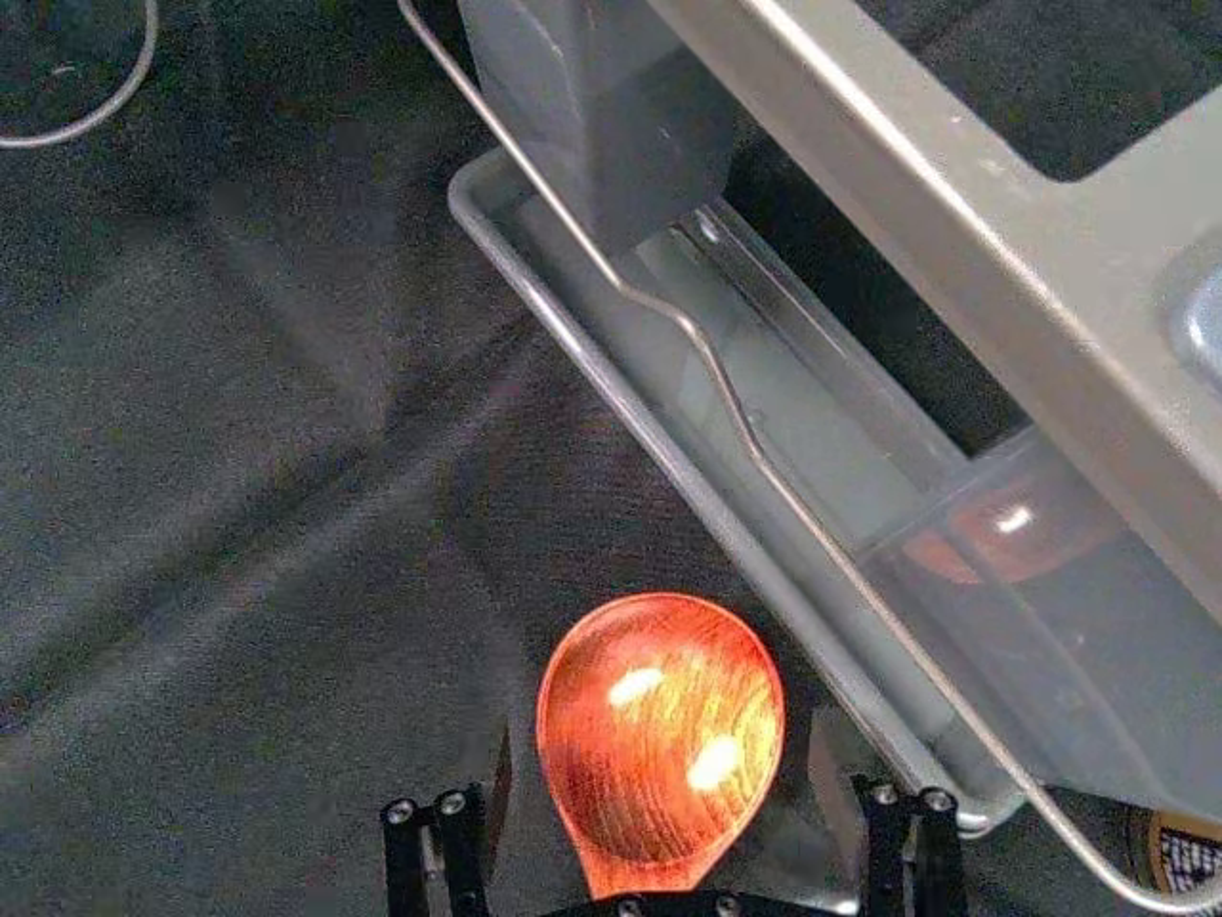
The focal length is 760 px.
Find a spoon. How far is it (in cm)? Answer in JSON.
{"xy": [659, 734], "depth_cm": 18.8}
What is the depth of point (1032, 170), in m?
0.065
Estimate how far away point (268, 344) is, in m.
0.239
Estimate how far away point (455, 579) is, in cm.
21.5
